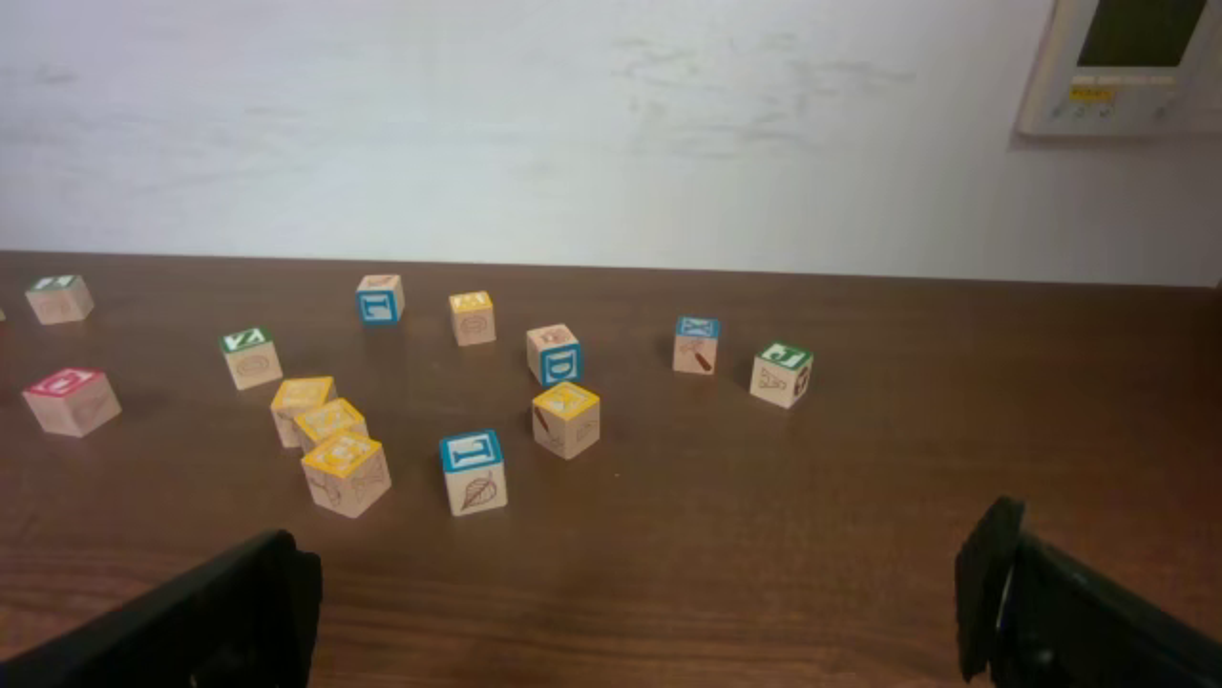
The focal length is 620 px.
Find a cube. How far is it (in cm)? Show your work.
Pixel: (73, 404)
Endpoints: (58, 372), (88, 432)
Size in the image = √((88 - 58)² + (432 - 372)²) = 67 px
Physical size ≈ 4.3 cm
Distance from the camera = focal length · physical size / size in the image = 620 · 4.3 / 67 = 39.8 cm
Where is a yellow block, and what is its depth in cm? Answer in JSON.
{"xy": [566, 400], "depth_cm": 37.2}
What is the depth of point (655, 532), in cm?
32.5
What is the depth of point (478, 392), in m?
0.436
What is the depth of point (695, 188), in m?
0.587
